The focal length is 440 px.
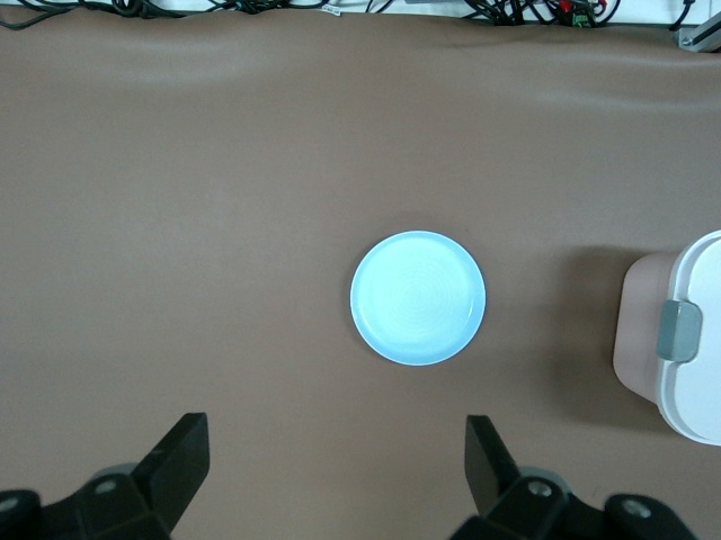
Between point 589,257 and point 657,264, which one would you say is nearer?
point 657,264

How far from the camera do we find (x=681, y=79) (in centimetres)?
61.9

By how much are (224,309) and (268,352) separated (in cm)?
8.7

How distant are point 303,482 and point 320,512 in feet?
0.167

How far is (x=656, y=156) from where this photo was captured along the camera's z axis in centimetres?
62.1

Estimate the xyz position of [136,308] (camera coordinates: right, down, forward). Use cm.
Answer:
(-32.4, 4.8, 61.8)

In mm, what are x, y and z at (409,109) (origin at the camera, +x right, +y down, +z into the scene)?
(64, -234, 617)

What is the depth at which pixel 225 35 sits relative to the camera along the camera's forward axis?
24.15 inches

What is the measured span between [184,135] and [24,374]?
41.1cm

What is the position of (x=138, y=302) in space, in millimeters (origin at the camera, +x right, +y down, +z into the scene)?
(-322, 39, 618)

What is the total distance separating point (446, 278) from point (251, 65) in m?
0.408

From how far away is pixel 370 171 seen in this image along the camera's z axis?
24.32 inches

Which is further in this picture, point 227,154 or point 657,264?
point 227,154

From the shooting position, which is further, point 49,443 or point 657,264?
point 49,443

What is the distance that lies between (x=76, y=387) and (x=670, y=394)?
76.1 centimetres

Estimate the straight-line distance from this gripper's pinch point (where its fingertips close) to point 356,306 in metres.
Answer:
0.443

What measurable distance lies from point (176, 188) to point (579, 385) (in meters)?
0.641

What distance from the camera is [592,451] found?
626mm

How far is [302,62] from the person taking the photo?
0.615 m

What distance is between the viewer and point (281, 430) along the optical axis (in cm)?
62.2

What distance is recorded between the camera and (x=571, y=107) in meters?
0.619

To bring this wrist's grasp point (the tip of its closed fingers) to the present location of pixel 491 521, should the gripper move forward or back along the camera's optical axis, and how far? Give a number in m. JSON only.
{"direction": "back", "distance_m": 0.077}

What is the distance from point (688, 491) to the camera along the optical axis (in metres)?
0.628

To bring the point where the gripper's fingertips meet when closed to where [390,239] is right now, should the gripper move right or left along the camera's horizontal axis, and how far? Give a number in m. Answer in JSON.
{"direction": "right", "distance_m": 0.046}

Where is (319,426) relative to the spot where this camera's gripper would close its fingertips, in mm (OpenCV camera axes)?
(-54, 155, 458)
